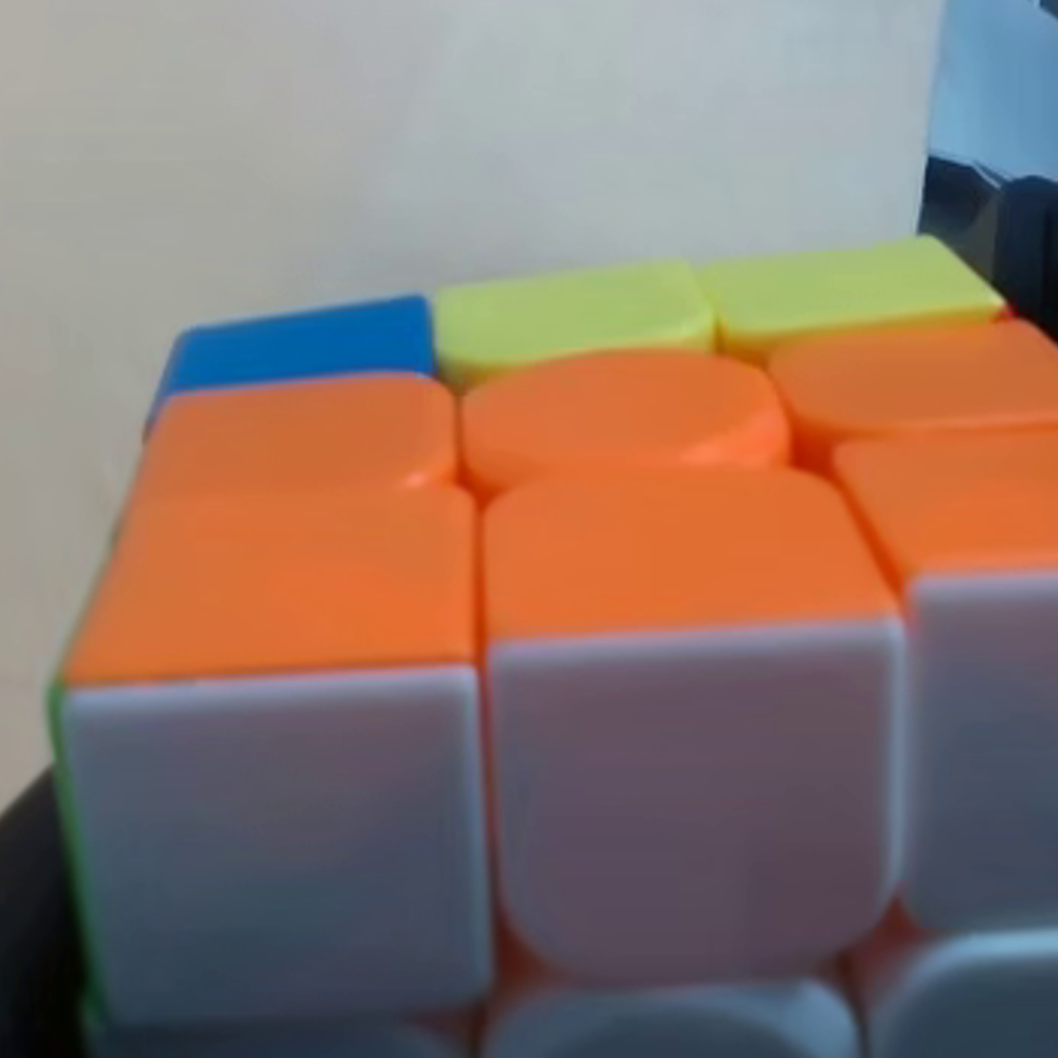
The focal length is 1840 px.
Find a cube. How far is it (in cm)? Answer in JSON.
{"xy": [693, 624], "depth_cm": 7.6}
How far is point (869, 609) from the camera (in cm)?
7.6
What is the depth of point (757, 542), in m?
0.08
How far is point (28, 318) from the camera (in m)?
0.42
